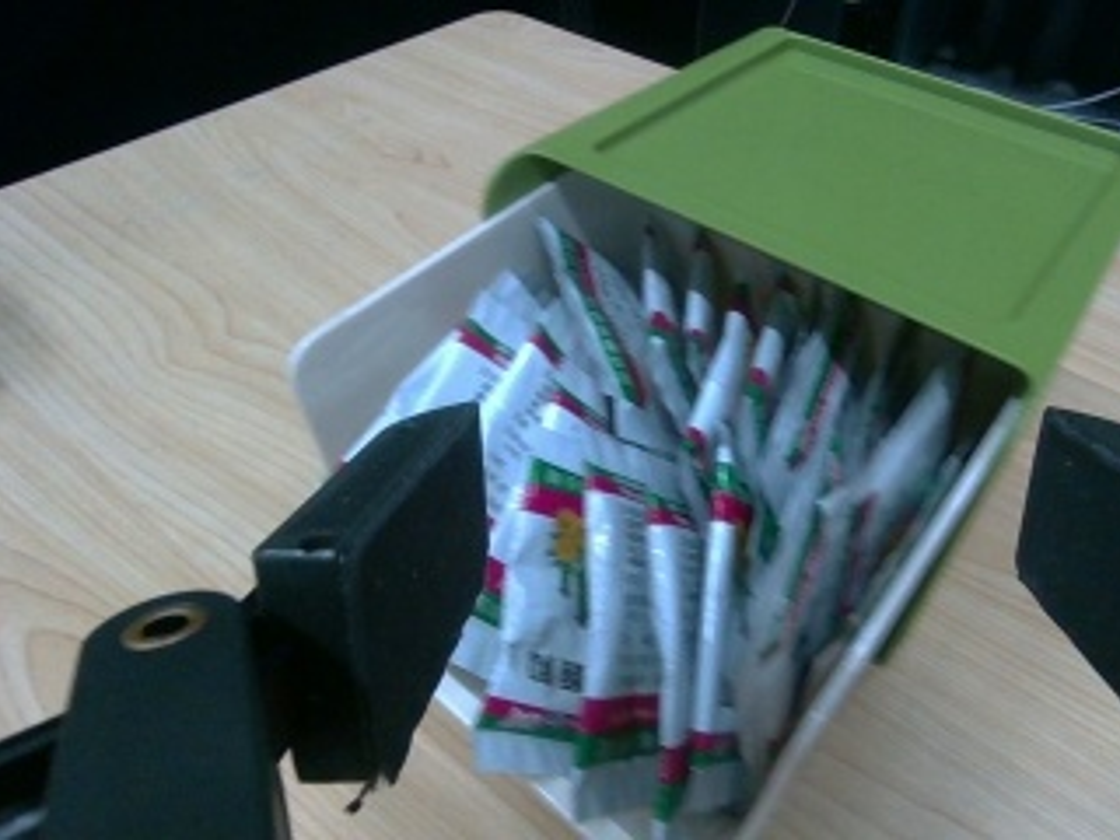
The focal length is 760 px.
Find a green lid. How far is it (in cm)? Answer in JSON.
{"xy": [939, 197], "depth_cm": 20.2}
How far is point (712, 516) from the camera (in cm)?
17.1
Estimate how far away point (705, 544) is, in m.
0.167
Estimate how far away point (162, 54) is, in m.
0.728
